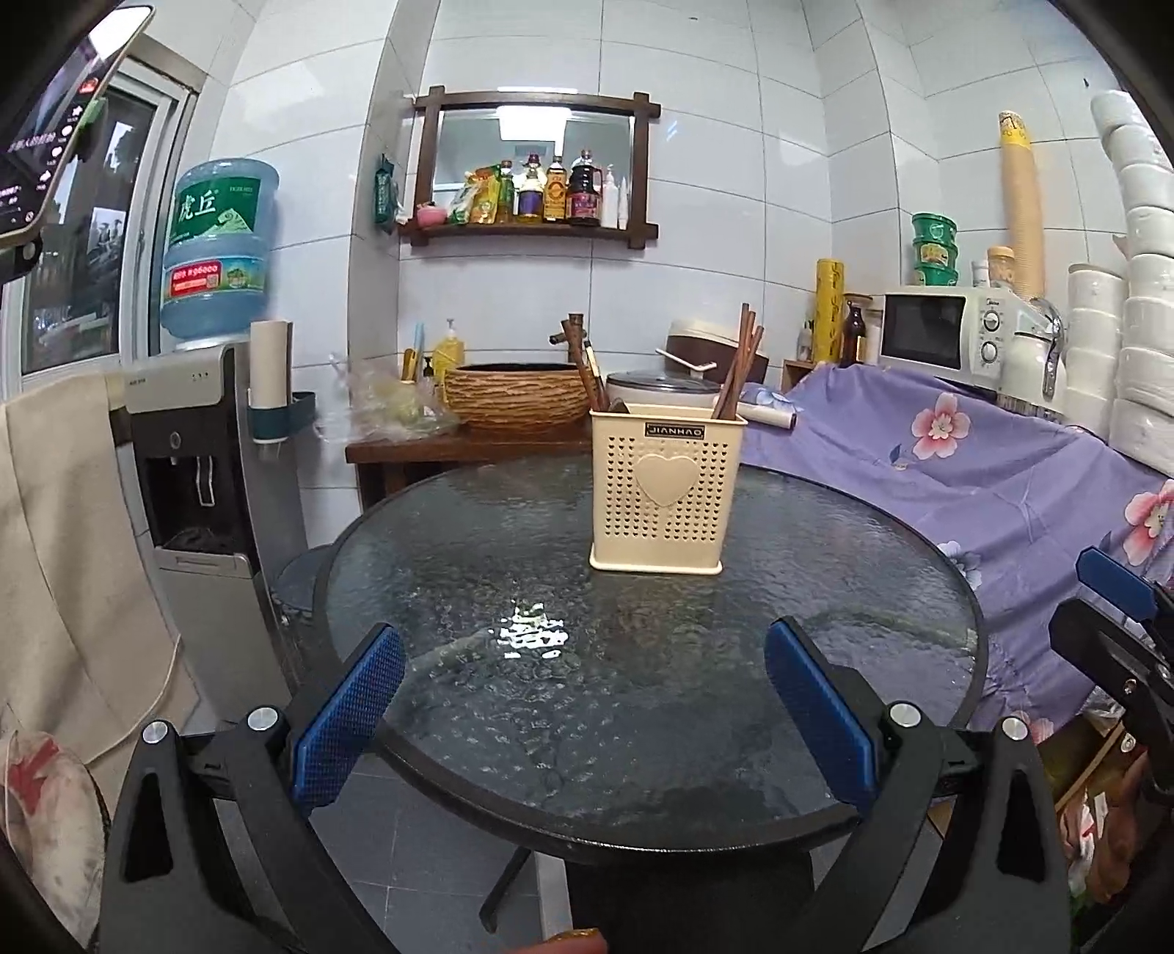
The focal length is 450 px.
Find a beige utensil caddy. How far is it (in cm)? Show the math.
Position in the image: (662, 465)
Opposite edges: (594, 486), (733, 492)
Apparent size = √((733 − 594)² + (492 − 486)²) = 139 px
Physical size ≈ 13.1 cm
Distance from the camera = focal length × physical size / apparent size = 450 × 13.1 / 139 = 42.4 cm
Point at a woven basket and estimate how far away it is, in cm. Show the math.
Position in the image: (486, 395)
Opposite edges: (516, 364), (516, 429)
Apparent size = 429 − 364 = 65 px
Physical size ≈ 14.4 cm
Distance from the camera = focal length × physical size / apparent size = 450 × 14.4 / 65 = 99.7 cm
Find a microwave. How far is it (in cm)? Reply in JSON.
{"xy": [943, 332], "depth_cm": 80.6}
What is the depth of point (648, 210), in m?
1.217
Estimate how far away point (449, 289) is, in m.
1.224
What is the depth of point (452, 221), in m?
1.081
